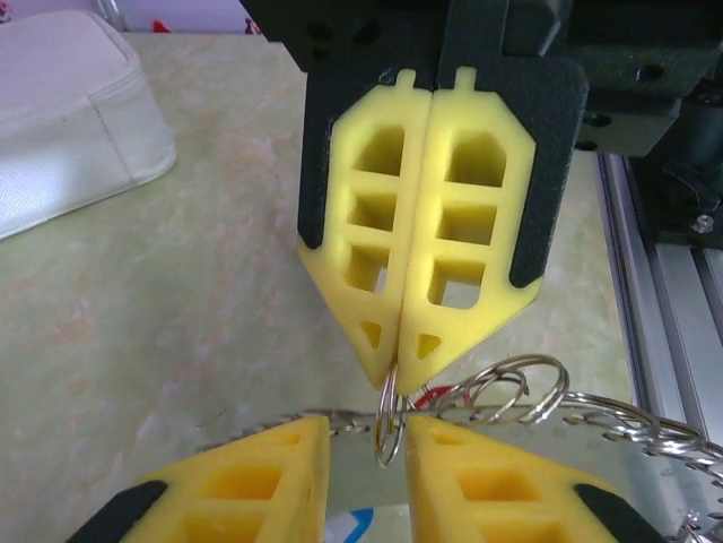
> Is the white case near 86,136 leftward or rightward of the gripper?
From what I can see, left.
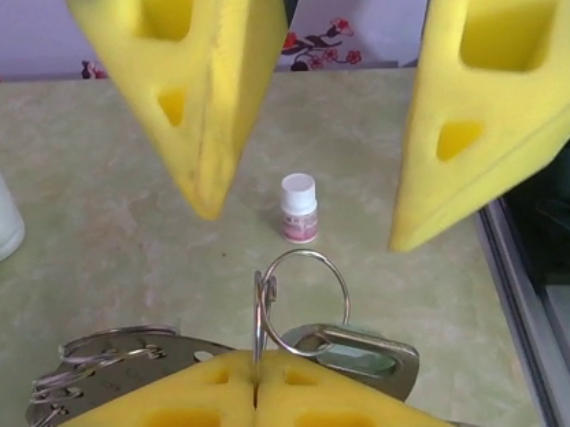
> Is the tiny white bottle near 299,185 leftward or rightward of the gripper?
From what I can see, right.
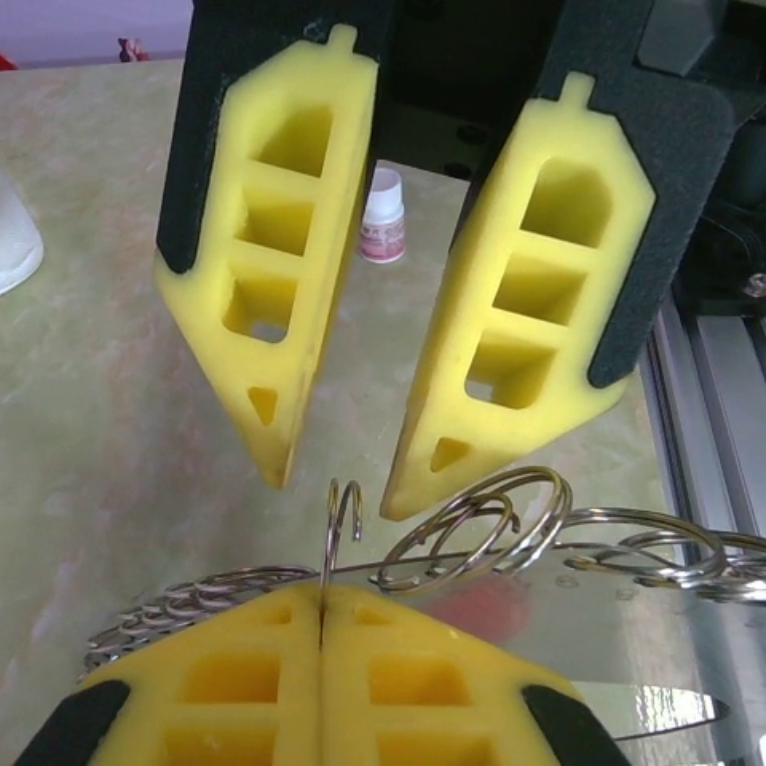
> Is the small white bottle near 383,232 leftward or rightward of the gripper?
From what I can see, right.
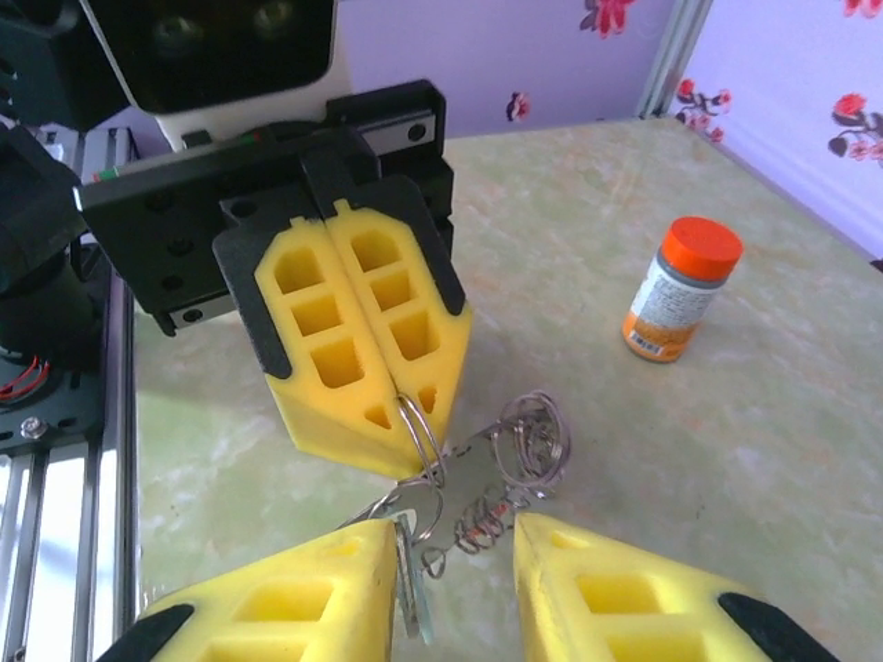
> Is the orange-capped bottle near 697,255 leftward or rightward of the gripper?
From what I can see, right.
